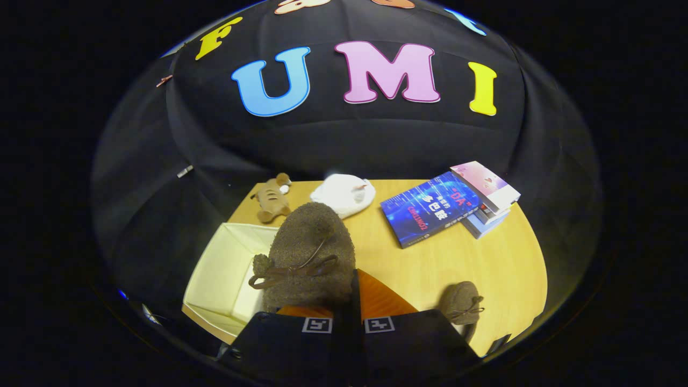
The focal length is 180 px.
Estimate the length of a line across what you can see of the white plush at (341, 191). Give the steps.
Actual span ≈ 15.5 cm
Endpoints: (323, 181), (368, 206)
Apparent span = sqrt((368 - 323)^2 + (206 - 181)^2) = 51 px
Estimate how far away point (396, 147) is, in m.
0.654
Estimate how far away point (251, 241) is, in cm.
39.6
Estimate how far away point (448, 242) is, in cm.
41.2
